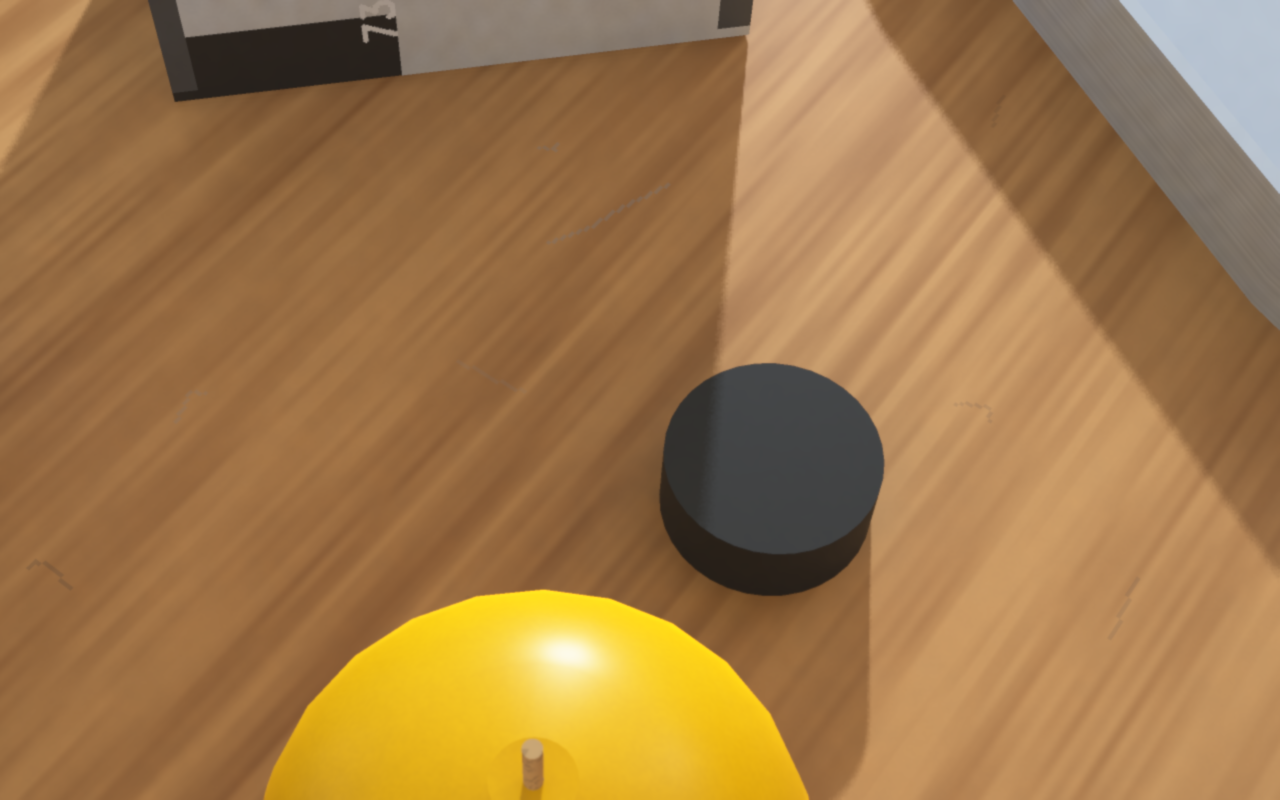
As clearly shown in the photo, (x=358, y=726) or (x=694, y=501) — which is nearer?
(x=358, y=726)

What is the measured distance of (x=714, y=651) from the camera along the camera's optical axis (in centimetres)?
31.1

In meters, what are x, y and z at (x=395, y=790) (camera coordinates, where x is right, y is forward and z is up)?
(-0.030, 0.225, -0.047)

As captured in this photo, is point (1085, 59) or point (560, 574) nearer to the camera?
point (560, 574)

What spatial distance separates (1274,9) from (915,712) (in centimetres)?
18.2

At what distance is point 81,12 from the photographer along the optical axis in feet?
1.255

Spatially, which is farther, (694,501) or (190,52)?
(190,52)

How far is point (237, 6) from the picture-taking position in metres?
0.351

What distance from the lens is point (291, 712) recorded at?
0.303 metres

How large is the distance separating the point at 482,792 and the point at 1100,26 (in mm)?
218

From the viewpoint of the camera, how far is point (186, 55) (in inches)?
14.15

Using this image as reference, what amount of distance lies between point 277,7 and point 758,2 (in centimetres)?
10.2

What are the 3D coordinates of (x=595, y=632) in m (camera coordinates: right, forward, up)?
(-0.006, 0.241, -0.030)

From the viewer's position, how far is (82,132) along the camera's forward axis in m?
0.366

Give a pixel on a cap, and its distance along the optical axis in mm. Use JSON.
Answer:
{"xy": [770, 478], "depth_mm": 311}

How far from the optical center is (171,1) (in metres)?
0.347

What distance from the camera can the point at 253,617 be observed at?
12.26 inches

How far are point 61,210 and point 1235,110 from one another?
234 millimetres
